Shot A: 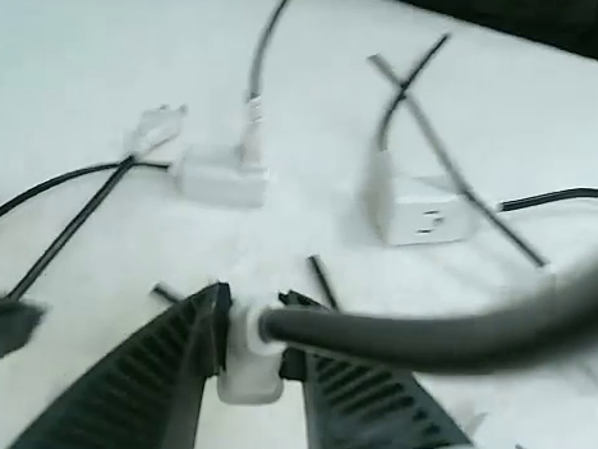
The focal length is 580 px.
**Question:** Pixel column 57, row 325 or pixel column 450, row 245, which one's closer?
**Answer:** Going with pixel column 57, row 325.

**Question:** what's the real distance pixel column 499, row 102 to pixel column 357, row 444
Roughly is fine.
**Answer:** Around 32 centimeters, point to point.

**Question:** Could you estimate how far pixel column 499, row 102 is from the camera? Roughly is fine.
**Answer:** About 37 centimeters.

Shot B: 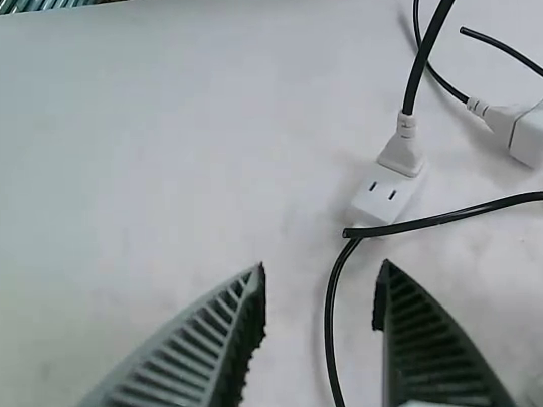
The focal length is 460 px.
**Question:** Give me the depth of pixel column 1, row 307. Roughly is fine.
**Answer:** Looks like 23 centimeters.

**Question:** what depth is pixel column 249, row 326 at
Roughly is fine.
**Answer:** Around 11 centimeters.

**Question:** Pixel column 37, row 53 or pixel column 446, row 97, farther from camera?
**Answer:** Pixel column 37, row 53, it's more distant.

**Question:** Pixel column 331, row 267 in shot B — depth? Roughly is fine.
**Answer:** Approximately 22 centimeters.

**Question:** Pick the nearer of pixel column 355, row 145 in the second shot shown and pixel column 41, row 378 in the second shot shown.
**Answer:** Pixel column 41, row 378 in the second shot shown, it seems.

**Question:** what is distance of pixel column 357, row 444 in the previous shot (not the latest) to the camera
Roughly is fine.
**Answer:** It's about 8 centimeters away.

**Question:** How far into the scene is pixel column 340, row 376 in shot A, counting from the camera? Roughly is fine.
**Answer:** Pixel column 340, row 376 in shot A sits about 10 centimeters away.

